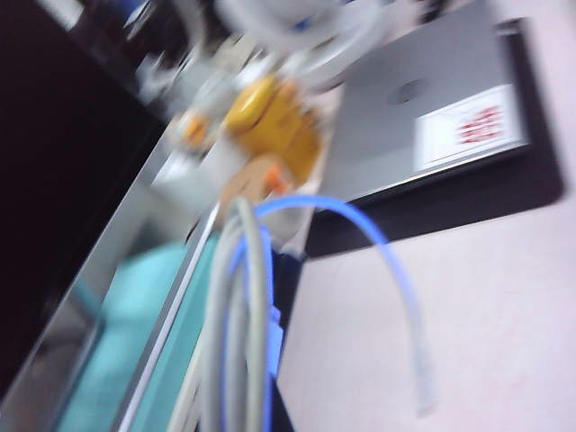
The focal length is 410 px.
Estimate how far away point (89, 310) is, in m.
0.44
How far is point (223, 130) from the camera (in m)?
0.55
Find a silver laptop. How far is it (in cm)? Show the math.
Pixel: (428, 108)
Edge pixels: (336, 128), (510, 71)
Apparent size = √((510 − 336)² + (128 − 71)²) = 183 px
Physical size ≈ 22.0 cm
Depth = focal length × physical size / apparent size = 410 × 22.0 / 183 = 49.3 cm
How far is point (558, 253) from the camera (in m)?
0.30
